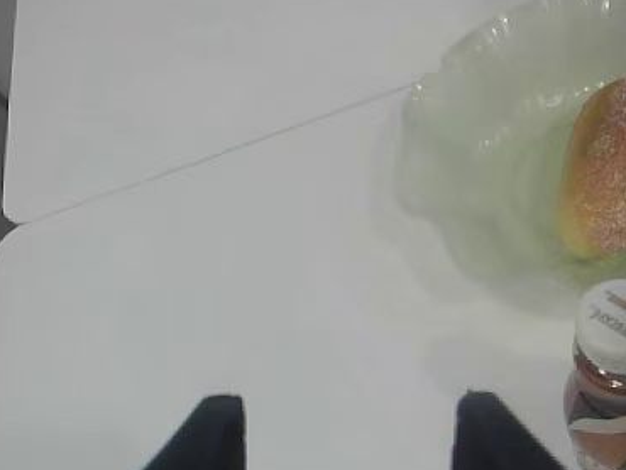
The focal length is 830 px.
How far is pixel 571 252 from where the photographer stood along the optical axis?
1.554 ft

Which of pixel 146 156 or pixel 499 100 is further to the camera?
pixel 146 156

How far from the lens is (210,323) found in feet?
1.845

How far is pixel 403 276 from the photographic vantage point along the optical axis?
0.528 metres

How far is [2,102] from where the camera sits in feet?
4.582

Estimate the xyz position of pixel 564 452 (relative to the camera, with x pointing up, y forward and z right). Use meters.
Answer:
(-0.115, 0.438, 0.133)

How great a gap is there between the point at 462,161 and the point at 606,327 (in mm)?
253

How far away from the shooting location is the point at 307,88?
0.645m

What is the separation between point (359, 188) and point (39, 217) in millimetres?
271

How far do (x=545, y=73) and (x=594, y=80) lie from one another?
0.031m

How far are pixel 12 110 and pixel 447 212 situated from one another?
1.483 ft

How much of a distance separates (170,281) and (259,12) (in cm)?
25.9

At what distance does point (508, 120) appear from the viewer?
1.798 feet

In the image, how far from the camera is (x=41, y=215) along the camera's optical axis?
0.677m

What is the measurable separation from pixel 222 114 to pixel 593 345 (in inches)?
16.90

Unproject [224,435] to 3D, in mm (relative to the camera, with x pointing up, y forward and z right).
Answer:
(-25, 103, -11)

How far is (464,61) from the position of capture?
0.533 m

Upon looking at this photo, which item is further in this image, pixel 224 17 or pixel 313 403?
pixel 224 17

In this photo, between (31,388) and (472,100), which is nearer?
(472,100)

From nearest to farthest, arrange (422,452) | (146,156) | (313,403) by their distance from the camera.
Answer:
(422,452)
(313,403)
(146,156)

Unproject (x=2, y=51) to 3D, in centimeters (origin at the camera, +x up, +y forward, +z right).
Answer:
(28.3, 130.0, -47.8)

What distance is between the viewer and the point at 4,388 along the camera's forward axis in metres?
0.599

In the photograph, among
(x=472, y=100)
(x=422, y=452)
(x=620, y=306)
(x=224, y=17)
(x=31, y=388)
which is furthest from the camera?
(x=224, y=17)
